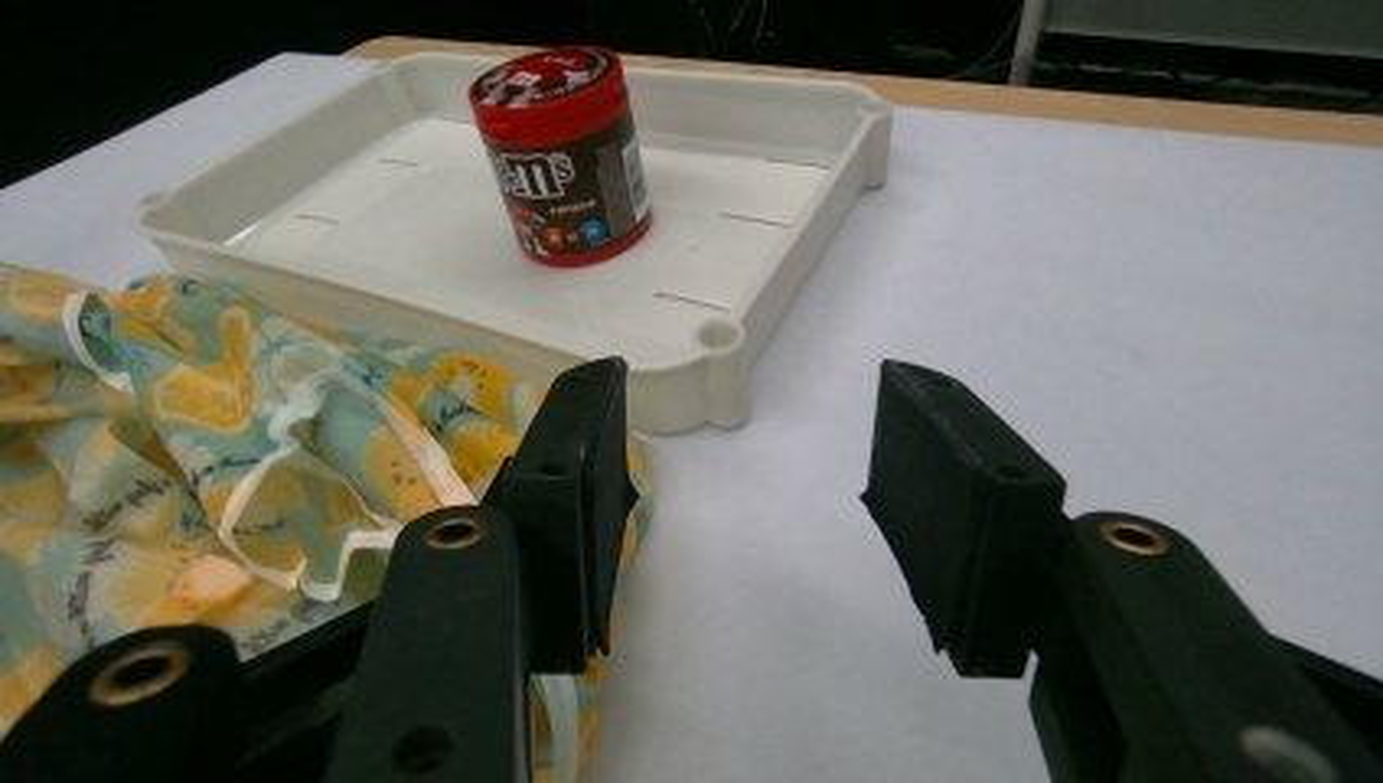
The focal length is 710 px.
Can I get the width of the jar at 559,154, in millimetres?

Roughly 61mm

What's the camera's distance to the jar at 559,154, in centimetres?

Roughly 28.0cm

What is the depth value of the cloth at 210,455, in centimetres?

Roughly 18.5cm

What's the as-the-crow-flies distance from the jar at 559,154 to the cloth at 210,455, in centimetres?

Roughly 16.3cm

